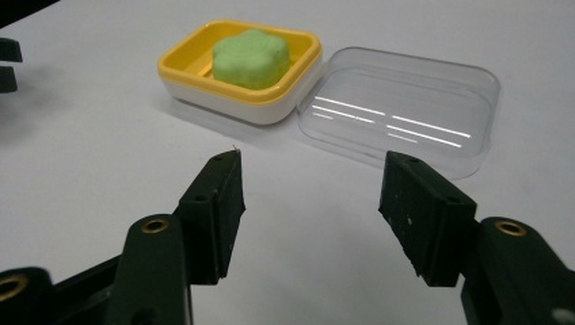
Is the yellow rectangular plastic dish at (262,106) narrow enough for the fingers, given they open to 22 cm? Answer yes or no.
yes
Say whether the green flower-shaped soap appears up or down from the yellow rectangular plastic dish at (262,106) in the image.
up
